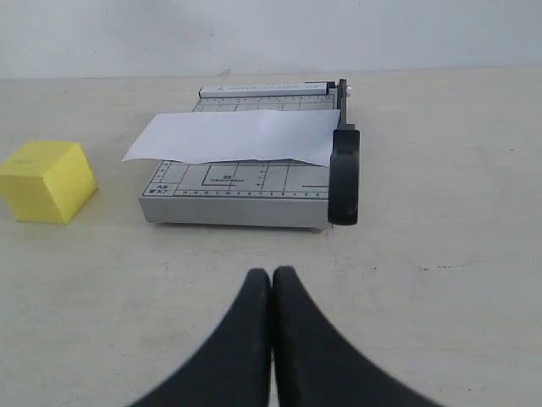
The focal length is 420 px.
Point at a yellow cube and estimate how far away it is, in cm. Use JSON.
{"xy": [47, 181], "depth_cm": 38.9}
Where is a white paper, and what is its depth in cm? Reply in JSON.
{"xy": [196, 137], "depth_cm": 45.4}
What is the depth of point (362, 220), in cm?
38.1
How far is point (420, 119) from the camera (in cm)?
50.9
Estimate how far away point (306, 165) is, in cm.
39.5
